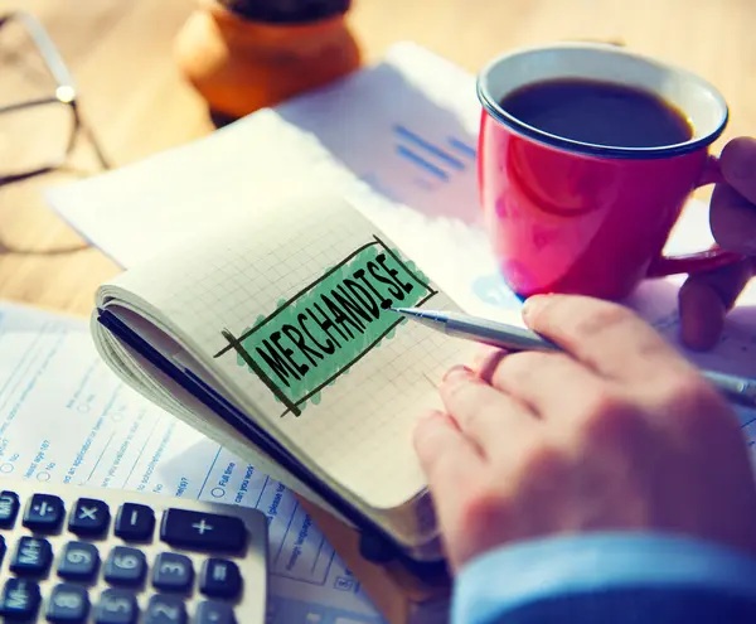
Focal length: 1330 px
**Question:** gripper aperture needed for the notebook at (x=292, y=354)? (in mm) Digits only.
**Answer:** 81

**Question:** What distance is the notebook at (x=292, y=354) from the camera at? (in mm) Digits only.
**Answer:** 405

